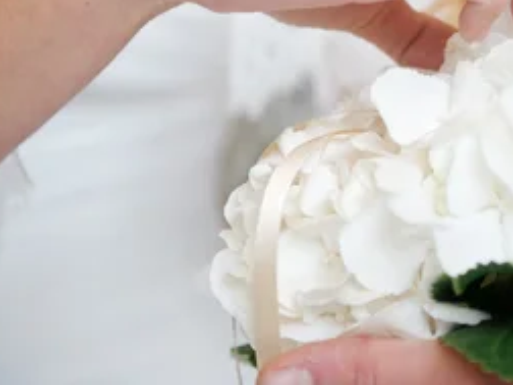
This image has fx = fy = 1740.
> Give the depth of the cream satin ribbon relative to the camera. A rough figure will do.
Around 581 mm.
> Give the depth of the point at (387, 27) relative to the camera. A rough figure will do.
Around 755 mm.
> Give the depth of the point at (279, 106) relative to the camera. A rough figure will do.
Around 855 mm.
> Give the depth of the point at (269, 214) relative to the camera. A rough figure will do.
Around 583 mm.
